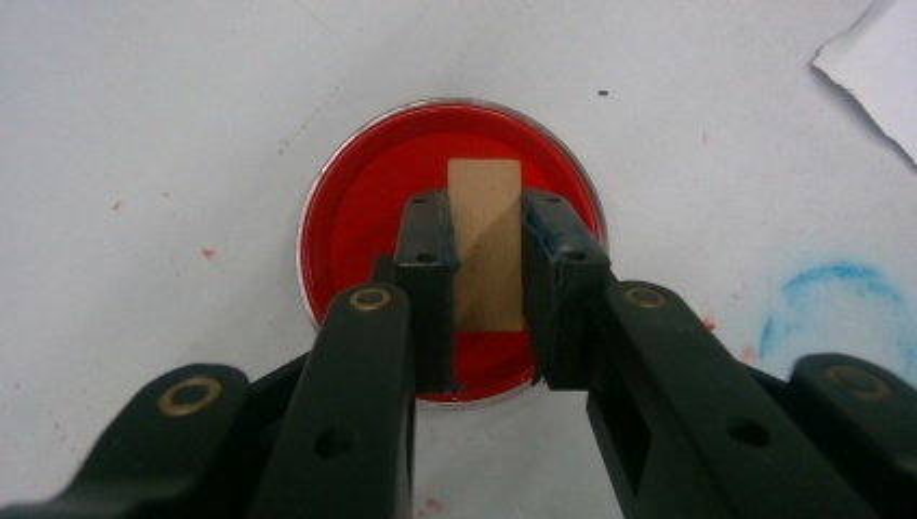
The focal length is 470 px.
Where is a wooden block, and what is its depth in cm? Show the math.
Location: (485, 180)
Edges: (484, 160), (487, 329)
Size in the image = sqrt((487 - 484)^2 + (329 - 160)^2) = 169 px
Actual size: about 3.5 cm
Depth = focal length * actual size / size in the image = 470 * 3.5 / 169 = 9.7 cm
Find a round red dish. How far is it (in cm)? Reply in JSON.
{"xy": [386, 165], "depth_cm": 12.5}
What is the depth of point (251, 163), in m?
0.139
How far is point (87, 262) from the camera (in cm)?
14.0
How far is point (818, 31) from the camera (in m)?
0.130
